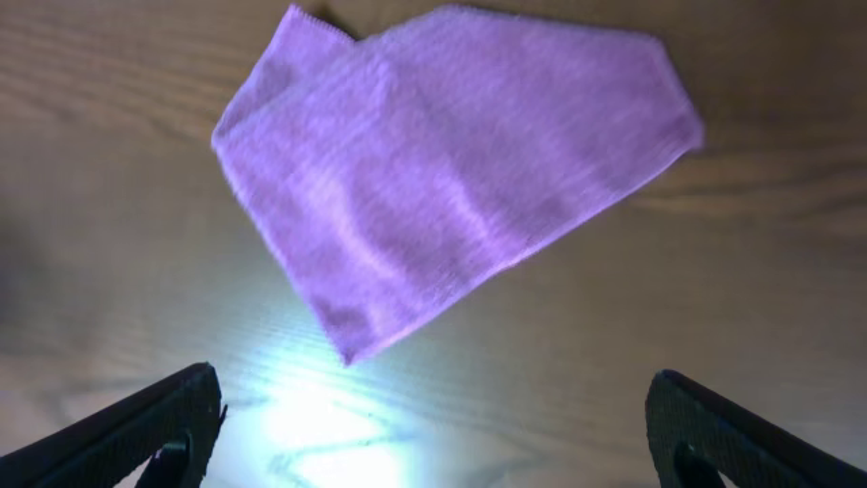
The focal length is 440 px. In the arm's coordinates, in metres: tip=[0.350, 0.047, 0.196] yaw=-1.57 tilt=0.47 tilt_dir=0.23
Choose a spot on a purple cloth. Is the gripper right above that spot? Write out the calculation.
Purple cloth: at (426, 144)
Spot straight below the gripper: (465, 300)
Error right in the picture ≈ -0.024 m
Error up in the picture ≈ 0.100 m
Picture right, in the arm's axes = (cos(yaw), sin(yaw)) = (cos(-1.57), sin(-1.57)) = (0.001, -1.000)
Picture up, in the arm's axes = (-sin(yaw), cos(yaw)) = (1.000, 0.001)
Move = error right * picture right + error up * picture up = -0.024 * (0.001, -1.000) + 0.100 * (1.000, 0.001) = (0.100, 0.024) m
New position = tip + move = (0.350, 0.047) + (0.100, 0.024) = (0.450, 0.071) m
Distance to move = sqrt(0.100^2 + 0.024^2) = 0.103 m
Lined up (within 0.02 m)? 0.103 >= 0.02, so no
